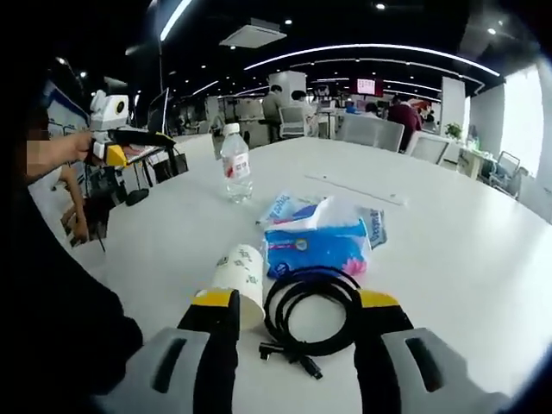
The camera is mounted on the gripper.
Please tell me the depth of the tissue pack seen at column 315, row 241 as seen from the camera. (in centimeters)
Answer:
Approximately 23.3 centimeters.
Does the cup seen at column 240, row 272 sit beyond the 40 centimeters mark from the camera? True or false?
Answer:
False
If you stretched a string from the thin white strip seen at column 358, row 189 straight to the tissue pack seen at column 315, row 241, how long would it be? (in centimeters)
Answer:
Approximately 28.1 centimeters.
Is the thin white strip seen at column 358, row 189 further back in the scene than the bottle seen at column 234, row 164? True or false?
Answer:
True
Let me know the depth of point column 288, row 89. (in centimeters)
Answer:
Around 412.8 centimeters.
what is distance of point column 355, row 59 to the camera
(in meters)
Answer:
It's roughly 3.027 meters from the lens.
